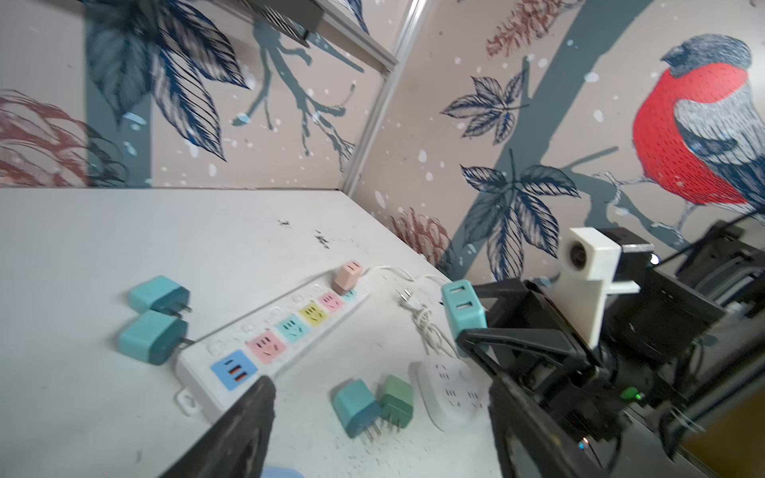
Is the pixel column number of the power strip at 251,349 lower than that of the image's centre column? Answer: yes
Using a heat-style depth colormap where near is light and far is dark, would the pink plug at 349,274 or the teal plug at 150,341 be the darker patch? Answer the teal plug at 150,341 or the pink plug at 349,274. Answer: the pink plug
Which would be the incorrect pick if the instruction was 'take the one on the left in this view', the teal plug at 150,341 or the pink plug at 349,274? Answer: the pink plug
Which direction in the picture, left or right, would the power strip travel if it were pushed directly toward the gripper? Answer: right
Viewing this image upside down (turned, not mirrored), which side of the pink plug at 349,274 is the teal plug at 150,341 on, right or left? Answer: right
